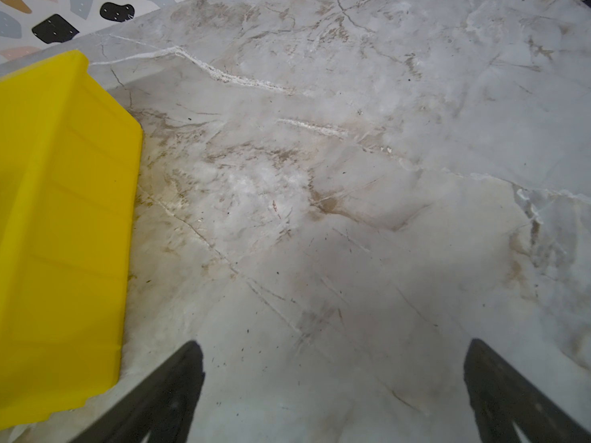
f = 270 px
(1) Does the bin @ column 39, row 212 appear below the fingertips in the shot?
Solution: no
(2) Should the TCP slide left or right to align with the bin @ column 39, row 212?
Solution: left
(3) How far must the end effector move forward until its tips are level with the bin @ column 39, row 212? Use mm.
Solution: 71 mm
